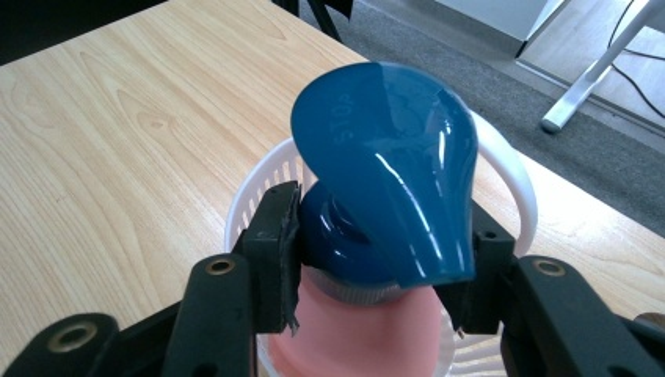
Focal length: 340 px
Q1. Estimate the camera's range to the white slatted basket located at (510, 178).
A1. about 10.9 cm

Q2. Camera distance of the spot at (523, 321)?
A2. about 6.5 cm

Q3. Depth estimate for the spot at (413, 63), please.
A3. about 134.3 cm

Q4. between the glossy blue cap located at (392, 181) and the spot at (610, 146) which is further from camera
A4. the spot at (610, 146)

